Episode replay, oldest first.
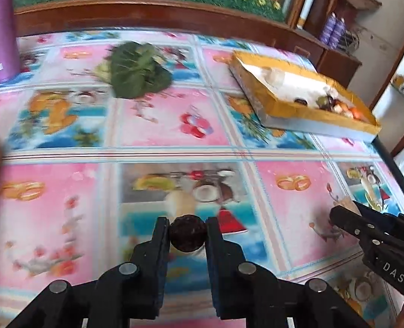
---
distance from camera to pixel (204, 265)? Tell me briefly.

The distance between the lens and pixel (204, 265) is 17.2 centimeters.

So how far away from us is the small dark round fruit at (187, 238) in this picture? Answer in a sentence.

From the viewpoint of this photo, the small dark round fruit at (187, 238) is 11.0 centimeters away.

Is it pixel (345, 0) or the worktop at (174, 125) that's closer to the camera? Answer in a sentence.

Of the worktop at (174, 125) and pixel (345, 0), the one nearer the lens is the worktop at (174, 125).

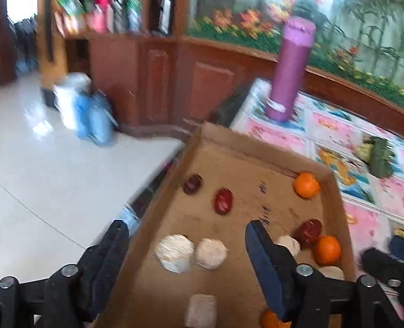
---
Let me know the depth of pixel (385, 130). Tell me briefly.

In camera coordinates, pixel (385, 130) has a depth of 51.4 centimeters.

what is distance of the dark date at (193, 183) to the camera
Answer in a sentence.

The camera sees the dark date at (193, 183) at a depth of 25.8 centimeters.

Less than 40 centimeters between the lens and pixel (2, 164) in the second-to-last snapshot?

Yes.

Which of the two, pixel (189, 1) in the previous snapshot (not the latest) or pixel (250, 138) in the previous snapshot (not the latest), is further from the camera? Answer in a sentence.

Ranking pixel (189, 1) in the previous snapshot (not the latest) and pixel (250, 138) in the previous snapshot (not the latest) by depth, the farther comes out as pixel (189, 1) in the previous snapshot (not the latest).

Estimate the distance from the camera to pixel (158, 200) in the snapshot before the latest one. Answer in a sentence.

Along the camera's viewing axis, pixel (158, 200) in the snapshot before the latest one is 20.1 centimeters out.

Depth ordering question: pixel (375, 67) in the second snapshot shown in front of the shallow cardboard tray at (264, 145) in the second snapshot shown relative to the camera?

No.

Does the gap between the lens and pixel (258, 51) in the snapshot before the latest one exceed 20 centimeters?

Yes.

